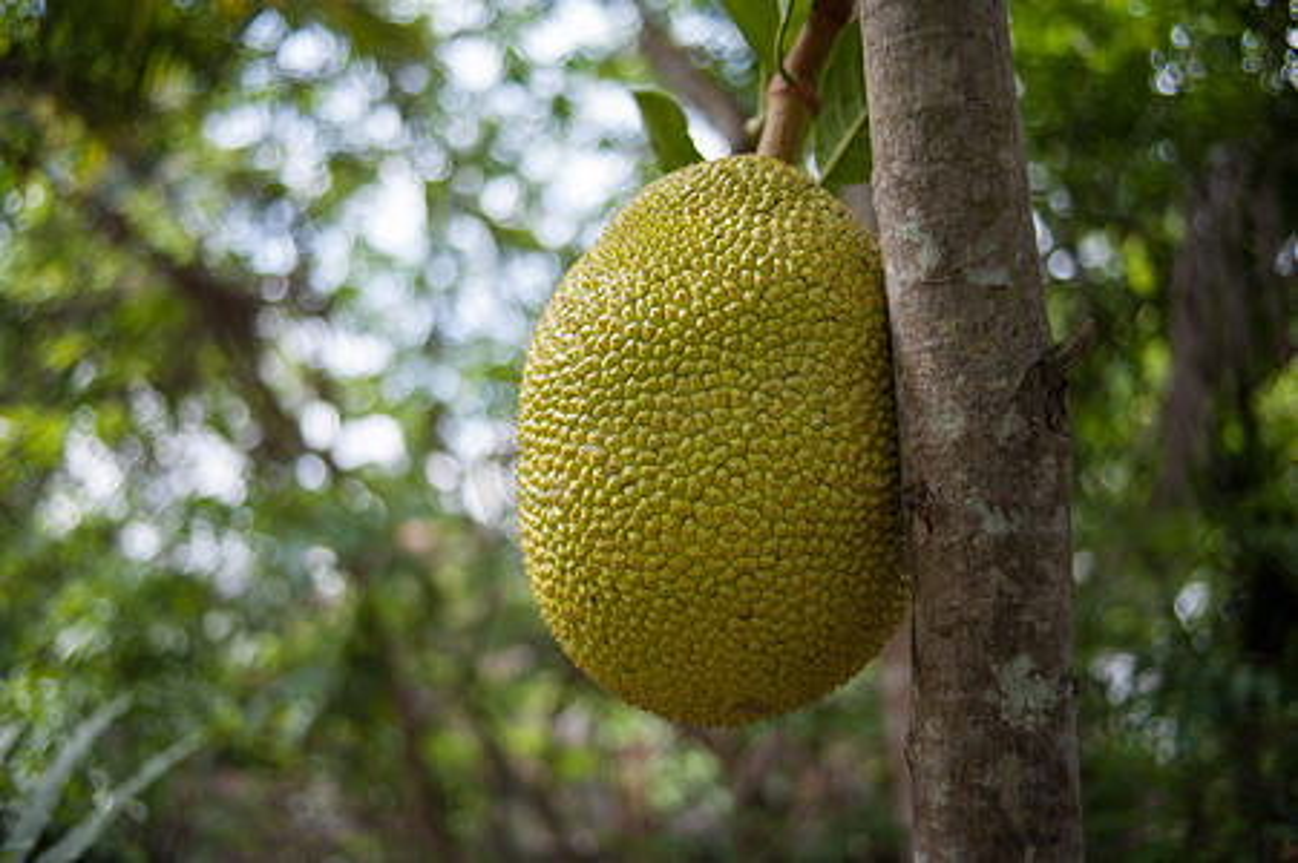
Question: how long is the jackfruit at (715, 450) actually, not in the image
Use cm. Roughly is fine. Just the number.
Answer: 33

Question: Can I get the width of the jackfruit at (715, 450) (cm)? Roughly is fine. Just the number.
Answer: 22

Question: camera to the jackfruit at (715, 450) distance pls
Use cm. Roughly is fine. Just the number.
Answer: 76

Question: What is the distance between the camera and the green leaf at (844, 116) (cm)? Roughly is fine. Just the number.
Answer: 92

